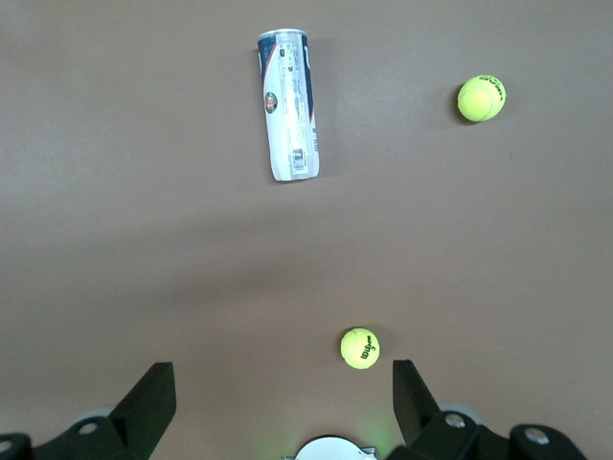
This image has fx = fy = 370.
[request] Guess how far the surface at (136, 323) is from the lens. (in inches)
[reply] 27.1 inches
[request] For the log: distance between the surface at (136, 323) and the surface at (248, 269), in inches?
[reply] 9.4 inches
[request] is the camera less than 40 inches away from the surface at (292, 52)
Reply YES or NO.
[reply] YES
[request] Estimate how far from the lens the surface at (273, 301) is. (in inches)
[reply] 26.6 inches
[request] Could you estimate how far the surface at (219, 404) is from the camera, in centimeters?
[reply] 72.4 centimeters
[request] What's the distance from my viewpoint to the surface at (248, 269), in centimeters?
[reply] 66.4 centimeters
